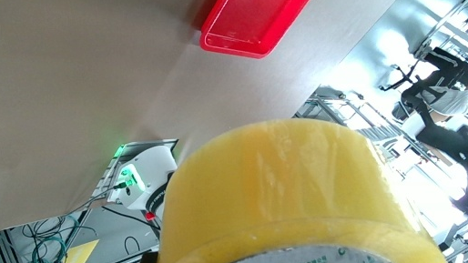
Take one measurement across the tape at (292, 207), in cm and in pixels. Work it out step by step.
Actual span ≈ 9.1 cm
Opposite edges: (162, 232), (426, 231)
Span in pixels = √((426 − 162)² + (232 − 231)²) = 264 px
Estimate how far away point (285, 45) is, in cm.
99.2
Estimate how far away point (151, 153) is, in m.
0.926
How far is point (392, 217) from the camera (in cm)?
10.8
